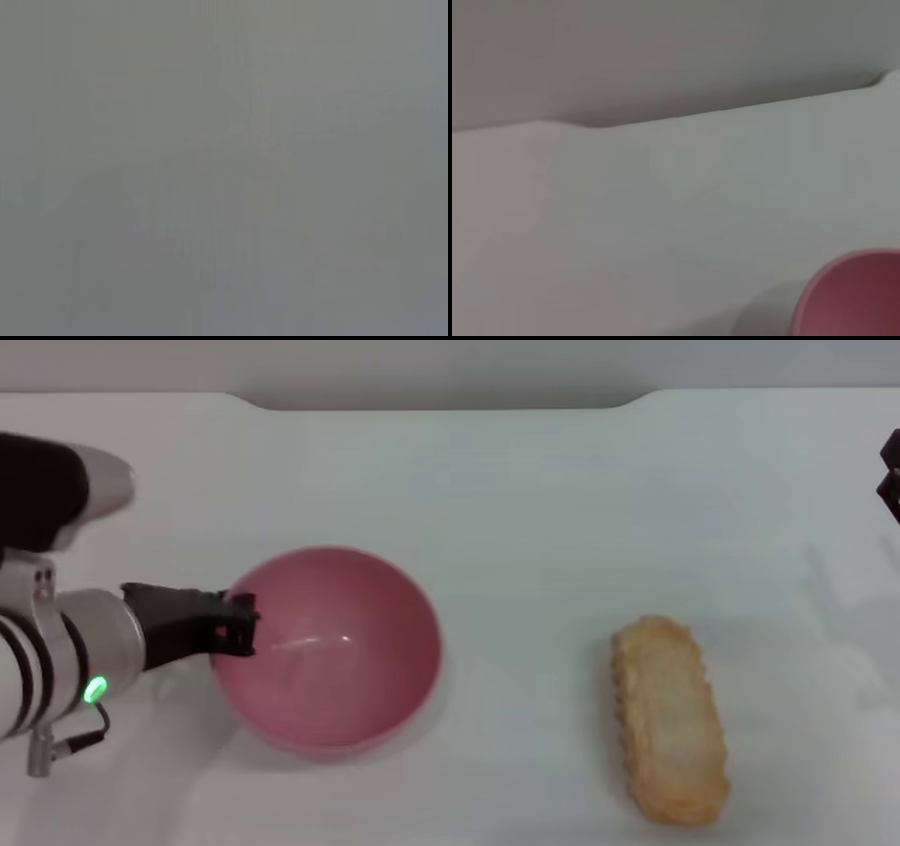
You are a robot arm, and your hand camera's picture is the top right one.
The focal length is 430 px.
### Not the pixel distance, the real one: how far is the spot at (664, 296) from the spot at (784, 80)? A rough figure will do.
About 290 mm.

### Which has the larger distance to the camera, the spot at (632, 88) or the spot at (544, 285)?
The spot at (632, 88).

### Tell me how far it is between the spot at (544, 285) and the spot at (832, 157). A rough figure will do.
About 274 mm.

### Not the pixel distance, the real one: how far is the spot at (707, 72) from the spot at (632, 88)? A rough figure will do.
About 78 mm.

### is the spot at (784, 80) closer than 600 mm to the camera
Yes.

